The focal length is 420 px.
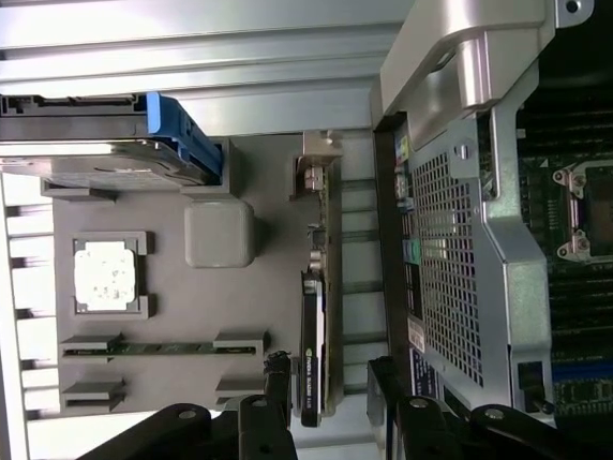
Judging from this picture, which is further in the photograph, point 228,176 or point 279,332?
point 279,332

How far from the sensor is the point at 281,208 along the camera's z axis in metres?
0.322

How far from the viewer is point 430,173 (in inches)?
9.40

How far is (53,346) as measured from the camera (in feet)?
1.062

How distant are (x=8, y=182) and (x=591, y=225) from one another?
0.443 m

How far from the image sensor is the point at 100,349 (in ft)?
0.971

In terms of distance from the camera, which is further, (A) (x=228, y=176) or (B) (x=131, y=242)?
(B) (x=131, y=242)

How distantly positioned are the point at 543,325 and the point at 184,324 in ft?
0.808

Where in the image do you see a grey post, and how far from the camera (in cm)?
(219,232), 18.1 cm

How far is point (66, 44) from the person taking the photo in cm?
32.9

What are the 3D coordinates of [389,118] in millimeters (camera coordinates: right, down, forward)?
(55, -73, 280)

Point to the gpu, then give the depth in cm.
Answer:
(314, 305), 24.5 cm

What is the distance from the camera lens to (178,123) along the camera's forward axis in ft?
0.575

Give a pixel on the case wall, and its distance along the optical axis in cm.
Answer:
(467, 250), 19.1 cm

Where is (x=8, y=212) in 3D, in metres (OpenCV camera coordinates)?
(-0.232, -0.013, 0.325)

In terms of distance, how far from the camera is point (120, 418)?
32.3 cm

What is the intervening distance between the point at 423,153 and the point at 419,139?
17 mm

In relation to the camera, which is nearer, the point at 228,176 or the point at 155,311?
the point at 228,176

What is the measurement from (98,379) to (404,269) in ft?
0.806

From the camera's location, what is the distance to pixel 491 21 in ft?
0.526
